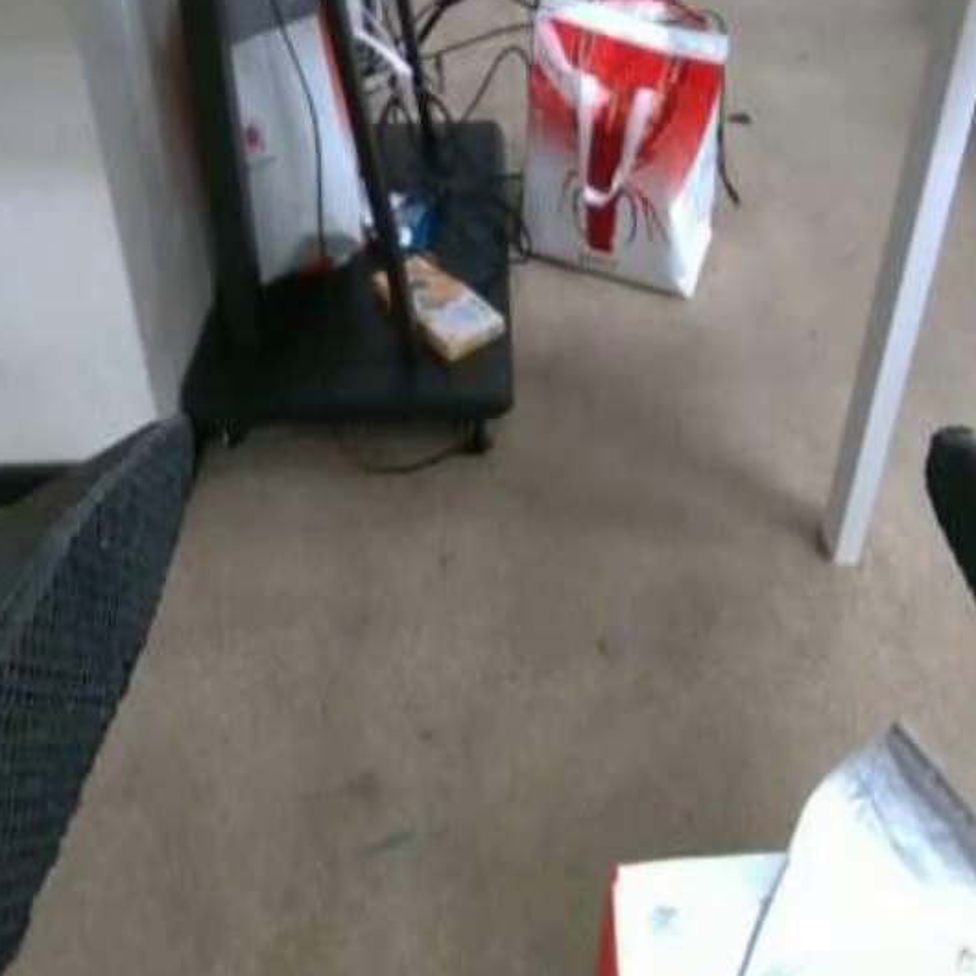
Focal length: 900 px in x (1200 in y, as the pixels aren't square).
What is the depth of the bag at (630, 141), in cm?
136.0
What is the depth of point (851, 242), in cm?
152.8
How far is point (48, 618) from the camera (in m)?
0.081
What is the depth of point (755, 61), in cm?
209.0
